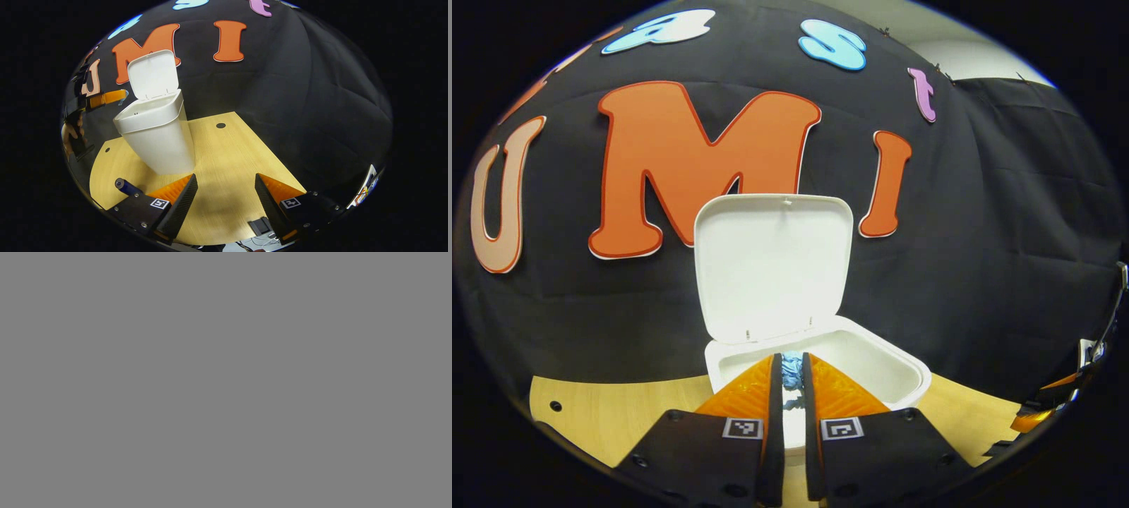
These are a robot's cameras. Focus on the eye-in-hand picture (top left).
Depth to the pale wood-grain table at <228, 154>, please. Roughly is fine.
445 millimeters, roughly.

distance the spot at pixel <267, 63> and the pale wood-grain table at <228, 154>
Roughly is fine.
My estimate is 584 millimeters.

How far is the spot at pixel <151, 68> from me, looking through this camera? Roughly is fine.
Approximately 275 millimeters.

Say the depth of the spot at pixel <204, 143>. Roughly is fine.
I'd estimate 511 millimeters.

Please tell me whether the spot at pixel <276, 131> or the spot at pixel <242, 133> is farther from the camera.
I think the spot at pixel <276, 131>.

How far away does the spot at pixel <201, 93> sit from the point where this was shot? Roughly is fine.
It's roughly 563 millimeters from the lens.

how far is the spot at pixel <274, 68> from the spot at pixel <276, 131> in real life
Roughly is fine.
470 millimeters

